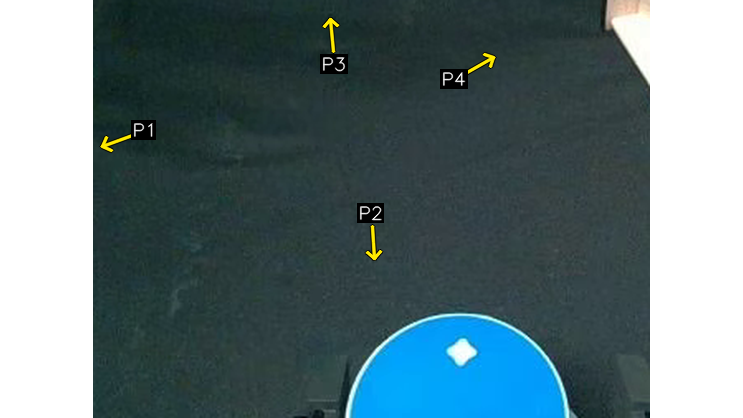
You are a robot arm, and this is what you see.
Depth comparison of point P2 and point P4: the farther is point P4.
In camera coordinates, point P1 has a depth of 0.329 m.
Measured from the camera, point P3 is 0.371 m away.
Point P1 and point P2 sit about 0.156 m from each other.
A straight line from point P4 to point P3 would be 0.102 m long.
